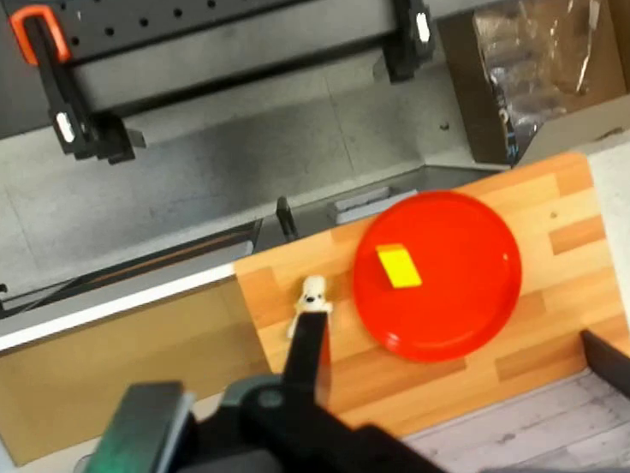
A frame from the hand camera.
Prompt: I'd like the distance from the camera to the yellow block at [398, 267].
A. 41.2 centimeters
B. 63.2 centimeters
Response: B. 63.2 centimeters

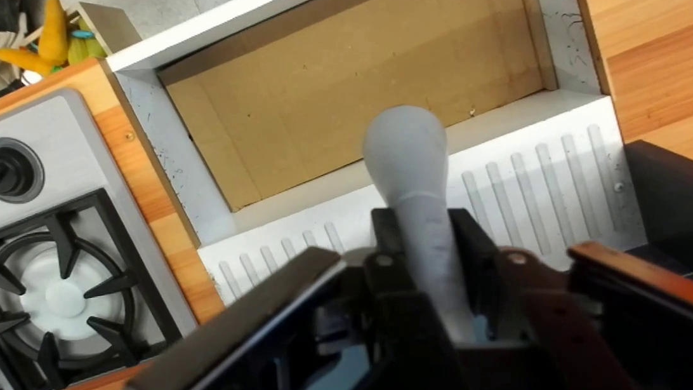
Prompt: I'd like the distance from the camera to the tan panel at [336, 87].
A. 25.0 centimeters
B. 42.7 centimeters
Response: B. 42.7 centimeters

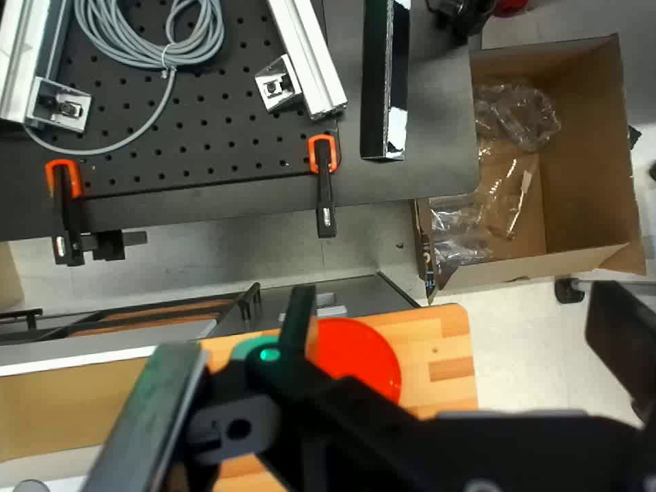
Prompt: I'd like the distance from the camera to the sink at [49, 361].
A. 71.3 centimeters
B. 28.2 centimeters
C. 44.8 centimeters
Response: A. 71.3 centimeters

